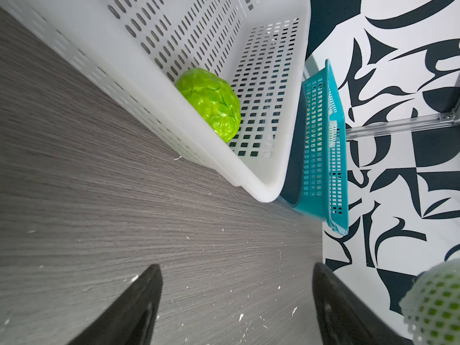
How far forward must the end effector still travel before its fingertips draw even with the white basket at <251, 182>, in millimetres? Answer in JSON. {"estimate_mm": 52}
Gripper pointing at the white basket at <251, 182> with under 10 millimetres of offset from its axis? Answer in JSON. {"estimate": false}
